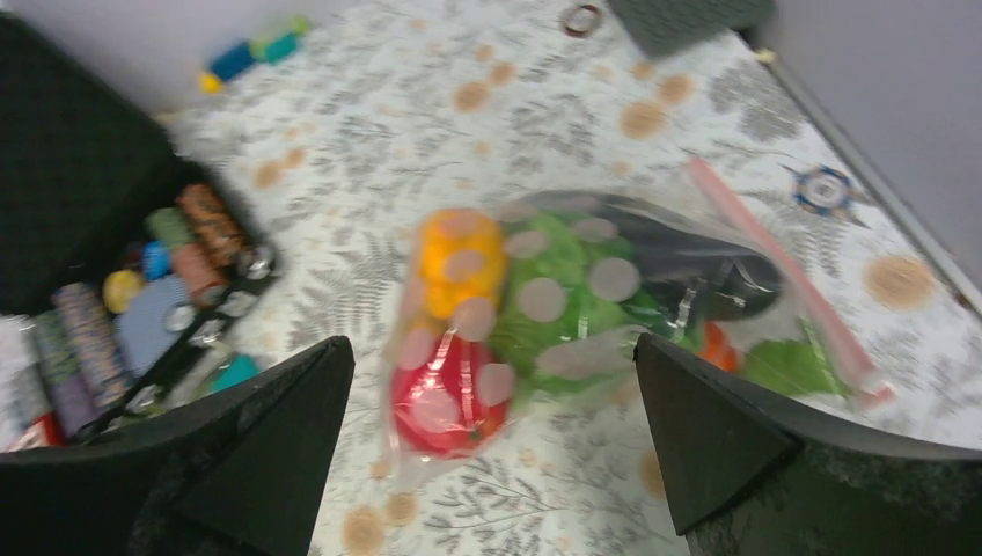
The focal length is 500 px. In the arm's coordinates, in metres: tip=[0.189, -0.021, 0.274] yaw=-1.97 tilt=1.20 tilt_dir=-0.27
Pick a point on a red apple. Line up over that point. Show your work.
Red apple: pixel (446, 400)
Where the gripper would land: (579, 391)
Error right in the picture ≈ -0.071 m
Error up in the picture ≈ -0.005 m
Picture right, in the arm's axes = (cos(yaw), sin(yaw)) = (cos(-1.97), sin(-1.97)) = (-0.389, -0.921)
Picture up, in the arm's axes = (-sin(yaw), cos(yaw)) = (0.921, -0.389)
Move = error right × picture right + error up × picture up = -0.071 × (-0.389, -0.921) + (-0.005) × (0.921, -0.389) = (0.023, 0.067) m
Target = tip + move = (0.189, -0.021) + (0.023, 0.067) = (0.212, 0.046) m
Distance to move = √(0.023² + 0.067²) = 0.071 m
Lined up before moving (within 0.02 m)? 0.071 ≥ 0.02, so no
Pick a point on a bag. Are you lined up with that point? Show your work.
Bag: pixel (579, 307)
Where the gripper would land: (579, 391)
Error right in the picture ≈ 0.006 m
Error up in the picture ≈ 0.043 m
Picture right, in the arm's axes = (cos(yaw), sin(yaw)) = (cos(-1.97), sin(-1.97)) = (-0.389, -0.921)
Picture up, in the arm's axes = (-sin(yaw), cos(yaw)) = (0.921, -0.389)
Move = error right × picture right + error up × picture up = 0.006 × (-0.389, -0.921) + 0.043 × (0.921, -0.389) = (0.037, -0.022) m
Target = tip + move = (0.189, -0.021) + (0.037, -0.022) = (0.226, -0.043) m
Distance to move = √(0.037² + (-0.022)²) = 0.043 m
Lined up (within 0.02 m)? 0.043 ≥ 0.02, so no
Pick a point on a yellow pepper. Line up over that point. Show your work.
Yellow pepper: pixel (461, 258)
Where the gripper would land: (579, 391)
Error right in the picture ≈ -0.066 m
Error up in the picture ≈ 0.081 m
Picture right, in the arm's axes = (cos(yaw), sin(yaw)) = (cos(-1.97), sin(-1.97)) = (-0.389, -0.921)
Picture up, in the arm's axes = (-sin(yaw), cos(yaw)) = (0.921, -0.389)
Move = error right × picture right + error up × picture up = -0.066 × (-0.389, -0.921) + 0.081 × (0.921, -0.389) = (0.100, 0.029) m
Target = tip + move = (0.189, -0.021) + (0.100, 0.029) = (0.289, 0.008) m
Distance to move = √(0.100² + 0.029²) = 0.104 m
Lined up before moving (within 0.02 m)? 0.104 ≥ 0.02, so no
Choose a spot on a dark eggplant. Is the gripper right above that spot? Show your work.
Dark eggplant: pixel (684, 258)
Where the gripper would land: (579, 391)
Error right in the picture ≈ 0.065 m
Error up in the picture ≈ 0.071 m
Picture right, in the arm's axes = (cos(yaw), sin(yaw)) = (cos(-1.97), sin(-1.97)) = (-0.389, -0.921)
Picture up, in the arm's axes = (-sin(yaw), cos(yaw)) = (0.921, -0.389)
Move = error right × picture right + error up × picture up = 0.065 × (-0.389, -0.921) + 0.071 × (0.921, -0.389) = (0.040, -0.087) m
Target = tip + move = (0.189, -0.021) + (0.040, -0.087) = (0.229, -0.108) m
Distance to move = √(0.040² + (-0.087)²) = 0.096 m
Lined up (within 0.02 m)? 0.096 ≥ 0.02, so no
